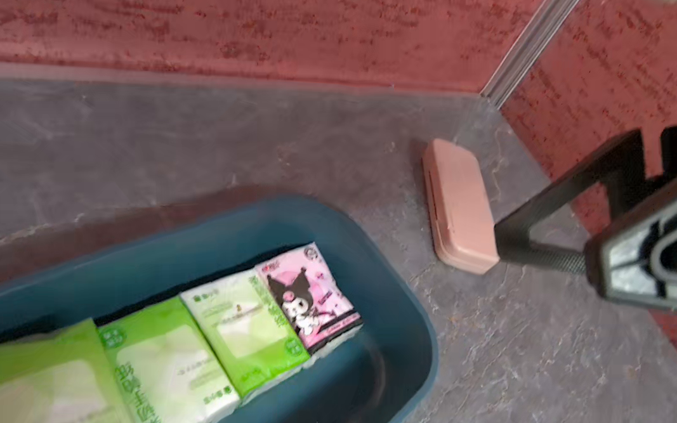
In camera coordinates, the spot at 625,397 has a depth of 420 millimetres.
The distance of the spot at 232,44 from the spot at 625,397 is about 563 millimetres.
The spot at 608,155 appears at a camera distance of 173 millimetres.
Seen from the camera, the spot at 606,9 lies at a depth of 627 millimetres.
